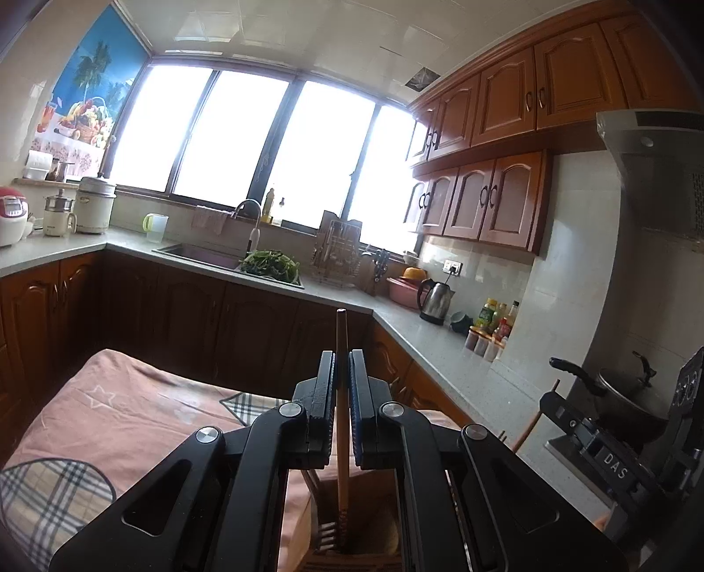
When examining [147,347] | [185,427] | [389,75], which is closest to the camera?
[185,427]

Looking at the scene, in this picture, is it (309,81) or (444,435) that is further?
(309,81)

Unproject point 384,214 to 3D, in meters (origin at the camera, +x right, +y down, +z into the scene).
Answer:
(0.355, -0.578, 2.032)

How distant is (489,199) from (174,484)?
4.261 feet

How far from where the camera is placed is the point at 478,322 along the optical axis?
1.256 meters

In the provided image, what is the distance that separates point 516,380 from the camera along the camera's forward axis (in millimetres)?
754

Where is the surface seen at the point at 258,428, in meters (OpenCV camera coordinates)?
(-0.022, 0.038, 0.065)

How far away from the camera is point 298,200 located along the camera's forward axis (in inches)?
73.59

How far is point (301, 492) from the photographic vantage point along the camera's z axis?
0.294 meters

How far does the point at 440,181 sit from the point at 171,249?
1.608 metres

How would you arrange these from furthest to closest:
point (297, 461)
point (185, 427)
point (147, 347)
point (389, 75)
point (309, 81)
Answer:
point (309, 81) → point (389, 75) → point (147, 347) → point (185, 427) → point (297, 461)

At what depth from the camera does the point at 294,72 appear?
5.184 feet

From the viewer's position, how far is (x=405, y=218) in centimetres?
183.6

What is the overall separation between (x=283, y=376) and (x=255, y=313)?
0.370m

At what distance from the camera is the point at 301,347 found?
4.300ft

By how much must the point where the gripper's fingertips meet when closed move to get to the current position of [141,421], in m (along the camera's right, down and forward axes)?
(-0.301, 0.168, 0.167)

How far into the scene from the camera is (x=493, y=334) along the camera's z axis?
106.4 centimetres

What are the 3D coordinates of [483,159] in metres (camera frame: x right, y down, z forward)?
(0.706, -0.629, 1.085)

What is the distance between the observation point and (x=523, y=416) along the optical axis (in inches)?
21.52

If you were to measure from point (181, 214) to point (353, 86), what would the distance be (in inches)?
62.65

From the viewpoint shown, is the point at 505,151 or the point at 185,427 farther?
the point at 505,151

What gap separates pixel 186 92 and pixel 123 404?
224.0cm

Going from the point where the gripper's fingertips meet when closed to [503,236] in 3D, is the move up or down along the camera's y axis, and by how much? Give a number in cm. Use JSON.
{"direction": "up", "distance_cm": 24.1}

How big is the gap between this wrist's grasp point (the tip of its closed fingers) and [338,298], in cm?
121.3

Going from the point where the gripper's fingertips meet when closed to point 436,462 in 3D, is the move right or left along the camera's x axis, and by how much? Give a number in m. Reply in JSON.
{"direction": "right", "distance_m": 0.023}

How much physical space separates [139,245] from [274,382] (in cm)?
103.1

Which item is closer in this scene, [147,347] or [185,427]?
[185,427]
